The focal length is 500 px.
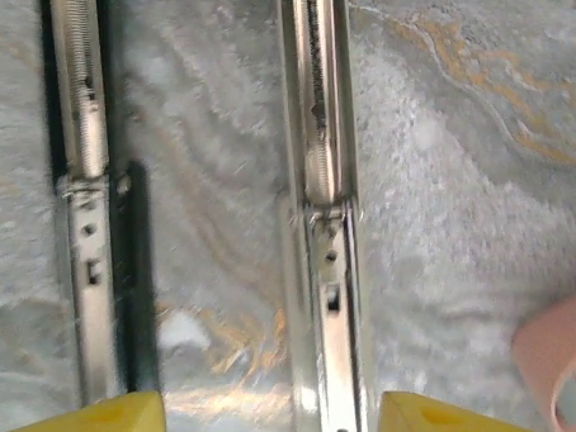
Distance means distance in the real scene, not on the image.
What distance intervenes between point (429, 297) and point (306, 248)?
65 millimetres

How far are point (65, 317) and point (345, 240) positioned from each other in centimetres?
12.2

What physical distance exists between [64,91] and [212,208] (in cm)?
6.8

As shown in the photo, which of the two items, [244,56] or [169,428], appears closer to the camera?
[244,56]

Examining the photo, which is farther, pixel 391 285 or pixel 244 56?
pixel 391 285

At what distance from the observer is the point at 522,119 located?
19.6 centimetres

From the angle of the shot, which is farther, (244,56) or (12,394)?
(12,394)

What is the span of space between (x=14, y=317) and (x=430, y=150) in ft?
0.604

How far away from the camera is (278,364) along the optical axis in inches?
8.34

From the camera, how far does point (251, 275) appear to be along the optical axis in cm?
20.4

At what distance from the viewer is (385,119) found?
0.194 m

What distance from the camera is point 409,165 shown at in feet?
0.649

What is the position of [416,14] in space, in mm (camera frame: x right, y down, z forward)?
(47, -74, 187)

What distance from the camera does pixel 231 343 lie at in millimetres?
209

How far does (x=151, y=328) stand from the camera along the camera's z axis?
0.204 m

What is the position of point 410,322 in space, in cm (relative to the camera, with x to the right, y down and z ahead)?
(5.1, 4.5, 21.1)

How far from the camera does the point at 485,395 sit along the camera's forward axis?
0.219 m

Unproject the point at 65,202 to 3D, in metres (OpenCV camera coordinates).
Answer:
(-0.076, -0.005, 0.167)

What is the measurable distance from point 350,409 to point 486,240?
0.286ft

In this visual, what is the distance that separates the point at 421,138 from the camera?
0.643 feet
